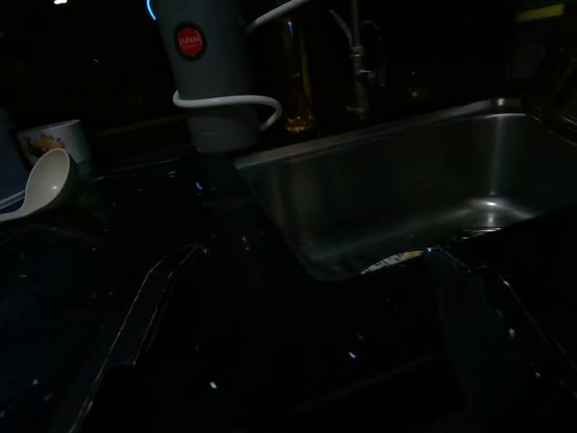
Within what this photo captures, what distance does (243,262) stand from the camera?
248 mm

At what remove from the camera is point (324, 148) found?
59.5 cm

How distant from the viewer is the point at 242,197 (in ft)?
1.212

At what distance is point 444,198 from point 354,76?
0.903ft

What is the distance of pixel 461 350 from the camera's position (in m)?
0.086

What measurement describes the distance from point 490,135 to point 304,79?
0.345 metres

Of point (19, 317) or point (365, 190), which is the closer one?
point (19, 317)

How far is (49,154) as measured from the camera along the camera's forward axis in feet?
1.454

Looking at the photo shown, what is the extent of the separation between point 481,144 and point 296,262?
555 millimetres

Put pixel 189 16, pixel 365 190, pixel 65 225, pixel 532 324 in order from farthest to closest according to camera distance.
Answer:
pixel 365 190
pixel 189 16
pixel 65 225
pixel 532 324

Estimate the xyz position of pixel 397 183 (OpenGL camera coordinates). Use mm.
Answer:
(185, 52, -645)

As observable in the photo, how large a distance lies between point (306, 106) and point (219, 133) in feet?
0.505

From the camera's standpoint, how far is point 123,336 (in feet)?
0.222

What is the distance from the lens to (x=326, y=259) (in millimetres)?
631

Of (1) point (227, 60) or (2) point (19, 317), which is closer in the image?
(2) point (19, 317)

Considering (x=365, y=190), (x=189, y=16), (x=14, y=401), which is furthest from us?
(x=365, y=190)

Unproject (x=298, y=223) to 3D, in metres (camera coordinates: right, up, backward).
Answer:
(0.012, -0.016, -0.601)

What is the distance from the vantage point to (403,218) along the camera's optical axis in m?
0.675

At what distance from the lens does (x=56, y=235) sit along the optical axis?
0.350m

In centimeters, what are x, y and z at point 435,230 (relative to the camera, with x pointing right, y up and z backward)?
(26.3, -3.2, -67.3)

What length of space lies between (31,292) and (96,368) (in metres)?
0.245

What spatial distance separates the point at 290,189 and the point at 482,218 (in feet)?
1.212
